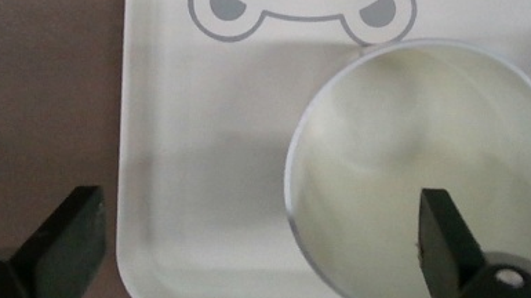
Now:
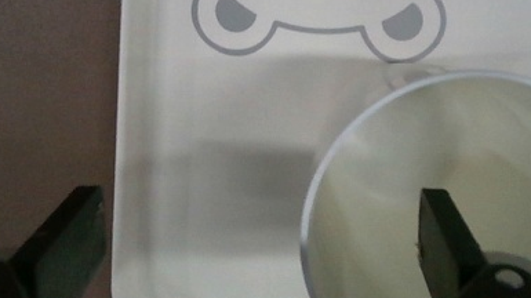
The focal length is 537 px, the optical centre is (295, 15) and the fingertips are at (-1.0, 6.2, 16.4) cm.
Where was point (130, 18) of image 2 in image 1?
[133, 9]
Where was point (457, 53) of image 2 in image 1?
[426, 36]
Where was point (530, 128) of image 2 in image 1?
[489, 105]
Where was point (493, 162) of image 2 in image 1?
[457, 133]
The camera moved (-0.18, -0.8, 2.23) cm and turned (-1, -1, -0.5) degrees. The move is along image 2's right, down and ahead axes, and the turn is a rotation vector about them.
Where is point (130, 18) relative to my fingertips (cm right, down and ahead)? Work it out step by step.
Match in image 1: (133, 9)
Lens distortion: small
With the camera's turn undone = (133, 9) rotated by (1, 1, 0.5) degrees = (143, -2)
Disparity in y = -2 - 18 = -20 px
Pixels from centre = -2 - 15 = -17 px
Depth = (focal length × move down - pixels from centre × move ahead) / disparity = (537 × (-0.8) - (-17) × 2.23) / (-20) = (-429.6 - (-37.91)) / (-20) = -391.69 / (-20) = 19.6 cm
Right of the camera = (x - centre x) × depth / focal length = (130 - 295) × 19.6 / 537 = -6.0 cm
Down from the camera = (y - centre y) × depth / focal length = (18 - 15) × 19.6 / 537 = 0.1 cm
From the fingertips = (right, down, depth) - fingertips = (-6.0, 0.1, 19.6) - (-1.0, 6.2, 16.4) = (-5.0, -6.1, 3.2) cm
Between the fingers? no
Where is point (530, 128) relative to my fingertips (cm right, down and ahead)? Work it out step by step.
Match in image 1: (489, 105)
Lens distortion: small
With the camera's turn undone = (489, 105) rotated by (1, 1, 0.5) degrees = (498, 98)
Disparity in x = 498 - 530 = -32 px
Pixels from centre = 498 - 295 = 203 px
Depth = (focal length × move right - pixels from centre × move ahead) / disparity = (537 × (-0.18) - 203 × 2.23) / (-32) = (-96.66 - 452.69) / (-32) = -549.35 / (-32) = 17.2 cm
Right of the camera = (x - centre x) × depth / focal length = (530 - 295) × 17.2 / 537 = 7.5 cm
Down from the camera = (y - centre y) × depth / focal length = (128 - 15) × 17.2 / 537 = 3.6 cm
From the fingertips = (right, down, depth) - fingertips = (7.5, 3.6, 17.2) - (-1.0, 6.2, 16.4) = (8.5, -2.6, 0.8) cm
Between the fingers? no
